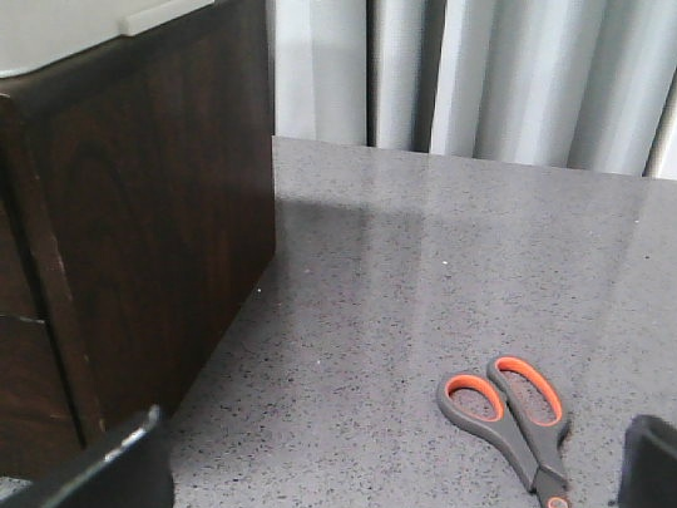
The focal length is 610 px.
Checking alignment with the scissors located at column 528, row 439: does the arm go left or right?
From what I can see, right.
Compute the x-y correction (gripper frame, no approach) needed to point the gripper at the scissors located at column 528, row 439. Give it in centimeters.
You'd move 7.4 centimeters to the right and 13.8 centimeters down.
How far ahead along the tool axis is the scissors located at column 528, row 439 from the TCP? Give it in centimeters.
Approximately 20.5 centimeters.
